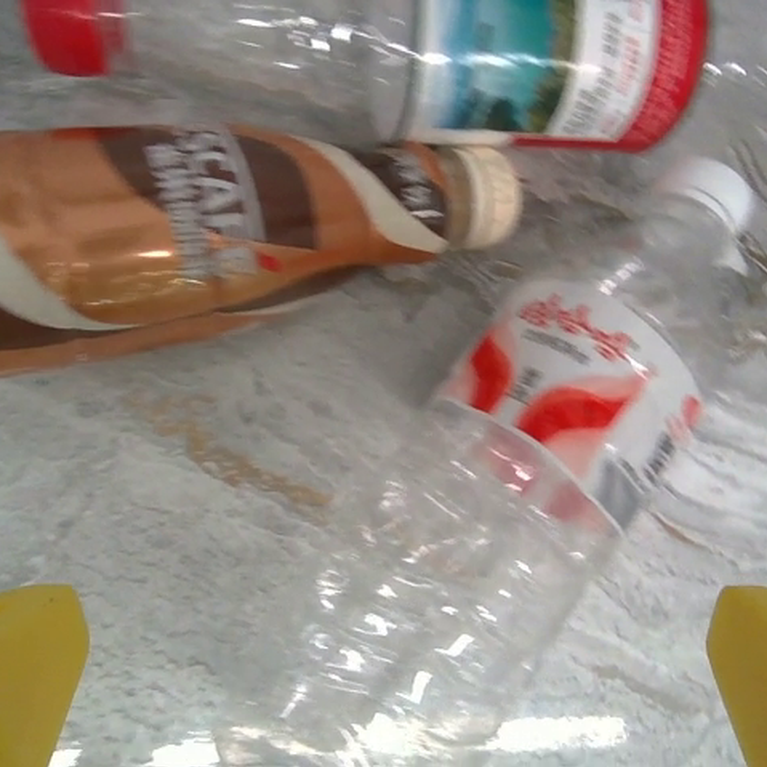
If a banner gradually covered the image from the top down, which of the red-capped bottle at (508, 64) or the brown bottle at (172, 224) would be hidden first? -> the red-capped bottle
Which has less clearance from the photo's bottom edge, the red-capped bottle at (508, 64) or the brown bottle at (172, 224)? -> the brown bottle
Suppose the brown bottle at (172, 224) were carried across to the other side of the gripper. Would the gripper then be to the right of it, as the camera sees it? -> no
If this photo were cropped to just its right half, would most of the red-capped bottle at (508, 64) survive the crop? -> yes
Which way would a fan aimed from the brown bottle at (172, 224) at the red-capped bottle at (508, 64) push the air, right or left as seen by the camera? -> right
